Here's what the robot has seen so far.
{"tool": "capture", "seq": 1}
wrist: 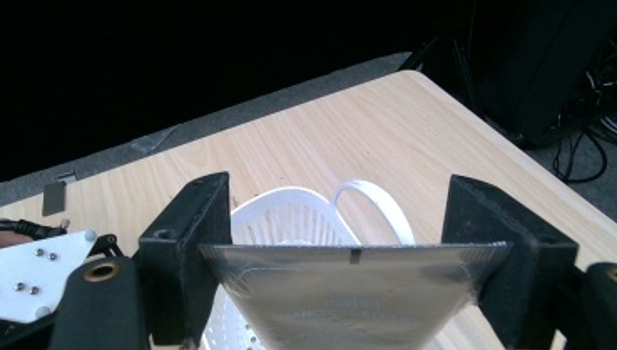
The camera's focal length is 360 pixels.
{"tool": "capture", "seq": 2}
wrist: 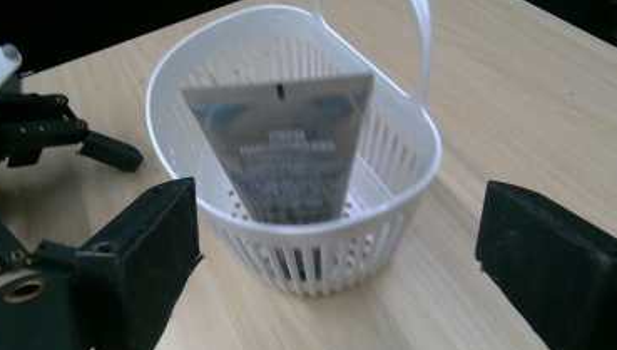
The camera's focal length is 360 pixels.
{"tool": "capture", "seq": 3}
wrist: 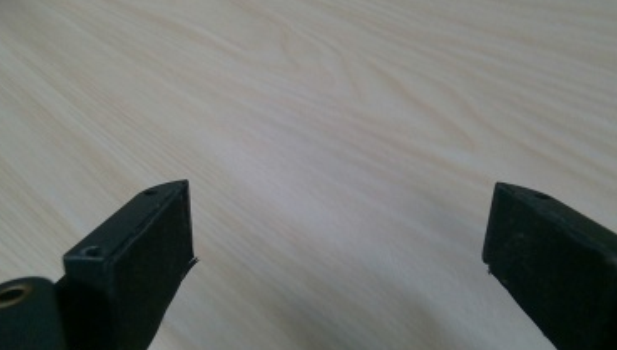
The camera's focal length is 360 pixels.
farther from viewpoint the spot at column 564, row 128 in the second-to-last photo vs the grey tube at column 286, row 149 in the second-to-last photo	The spot at column 564, row 128 in the second-to-last photo.
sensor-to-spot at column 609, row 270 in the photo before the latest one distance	6.3 cm.
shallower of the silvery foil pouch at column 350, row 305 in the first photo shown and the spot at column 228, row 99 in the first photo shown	The silvery foil pouch at column 350, row 305 in the first photo shown.
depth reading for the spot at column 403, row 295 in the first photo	7.1 cm.
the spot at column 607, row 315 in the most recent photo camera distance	6.4 cm.
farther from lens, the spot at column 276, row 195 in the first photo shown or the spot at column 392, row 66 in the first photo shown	The spot at column 392, row 66 in the first photo shown.
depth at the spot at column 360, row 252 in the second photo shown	17.4 cm.
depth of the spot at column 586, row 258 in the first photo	35.6 cm.
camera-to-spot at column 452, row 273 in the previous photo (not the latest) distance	22.7 cm.
